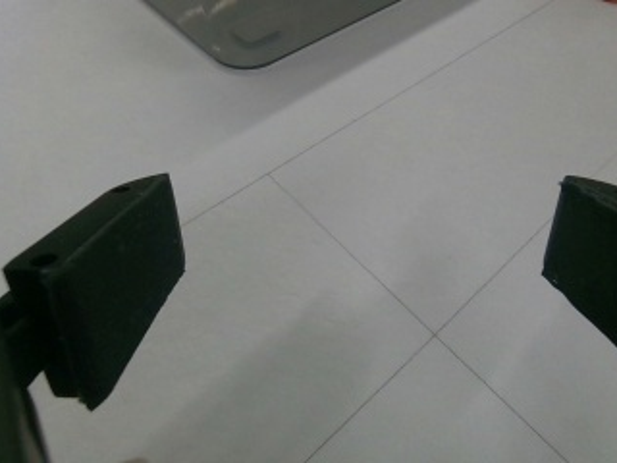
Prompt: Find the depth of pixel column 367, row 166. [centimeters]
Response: Around 17.9 cm.

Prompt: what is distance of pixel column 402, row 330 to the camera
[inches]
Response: 5.4 in from the camera.

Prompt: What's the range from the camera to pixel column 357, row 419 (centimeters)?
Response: 12.2 cm from the camera.

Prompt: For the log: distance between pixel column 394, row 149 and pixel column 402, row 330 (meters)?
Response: Around 0.085 m, point to point.

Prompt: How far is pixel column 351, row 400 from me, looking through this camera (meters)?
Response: I'd say 0.125 m.

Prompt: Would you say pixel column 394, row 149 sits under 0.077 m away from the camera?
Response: No

